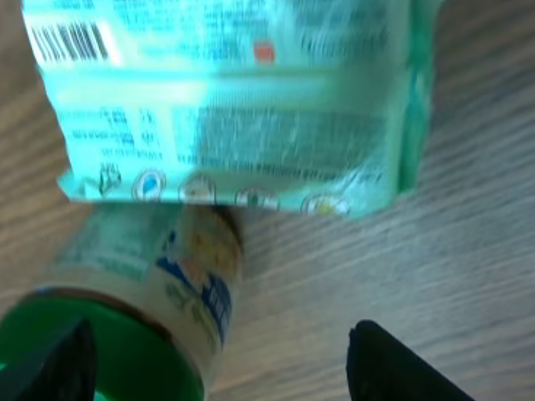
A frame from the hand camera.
**If this picture were rotated 180 degrees, would the green ribbed lid end up to the right or left of the pale green printed packet at pixel (238, 76)? Format: JSON**
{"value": "right"}

**Nudge the green ribbed lid a little leftward in the picture: are the pale green printed packet at pixel (238, 76) and the green ribbed lid then closer together or further apart? Format: JSON**
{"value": "further apart"}

